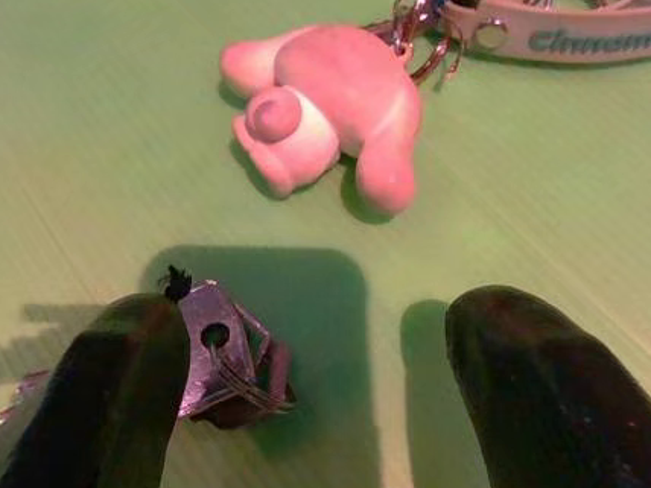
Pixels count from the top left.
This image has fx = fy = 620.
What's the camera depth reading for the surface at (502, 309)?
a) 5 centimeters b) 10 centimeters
b
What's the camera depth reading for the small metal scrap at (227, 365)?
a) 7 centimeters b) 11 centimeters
b
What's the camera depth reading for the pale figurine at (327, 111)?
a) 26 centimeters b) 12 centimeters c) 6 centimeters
b
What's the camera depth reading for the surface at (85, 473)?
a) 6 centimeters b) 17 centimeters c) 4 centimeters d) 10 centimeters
a
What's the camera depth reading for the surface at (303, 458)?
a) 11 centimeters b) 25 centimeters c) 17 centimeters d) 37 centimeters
a
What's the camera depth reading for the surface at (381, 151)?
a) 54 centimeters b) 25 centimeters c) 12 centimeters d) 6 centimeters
c
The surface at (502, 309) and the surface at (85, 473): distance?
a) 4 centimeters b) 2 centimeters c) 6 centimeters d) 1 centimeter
c
